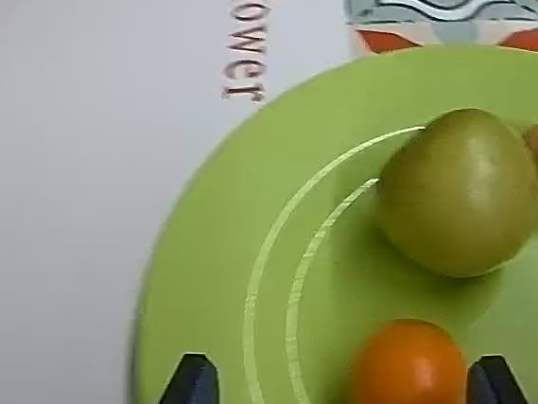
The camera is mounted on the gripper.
> Were the photo printed and hung upside down on a wall, which of the small orange at <408, 385> or the green apple would be seen nearer the ceiling?
the small orange
> In normalised coordinates running from -1 at the right edge to +1 at the left edge, is the green apple's horizontal coordinate positive or negative?
negative
> If this picture were rotated 90 degrees counterclockwise, which of the small orange at <408, 385> or the green apple would be further left?
the green apple
